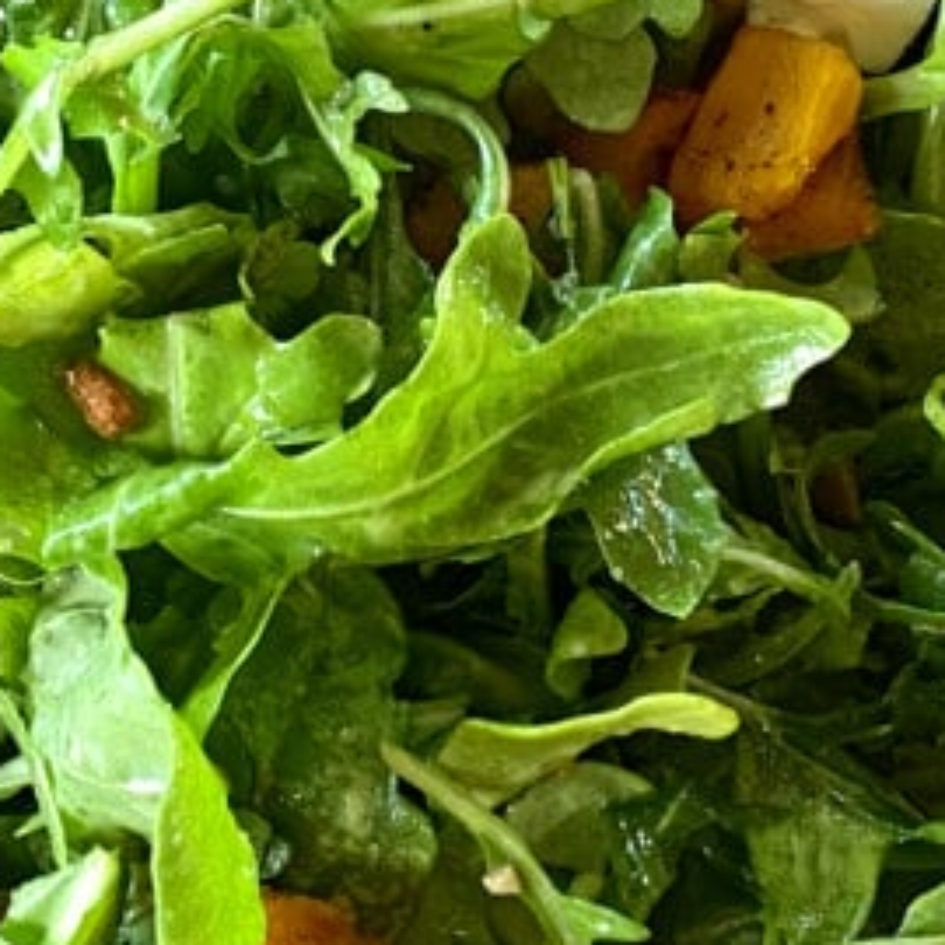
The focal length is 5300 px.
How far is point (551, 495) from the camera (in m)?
0.38
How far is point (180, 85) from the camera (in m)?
0.39
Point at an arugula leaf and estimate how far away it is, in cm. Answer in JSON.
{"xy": [512, 411], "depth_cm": 37.7}
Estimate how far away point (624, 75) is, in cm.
40.4
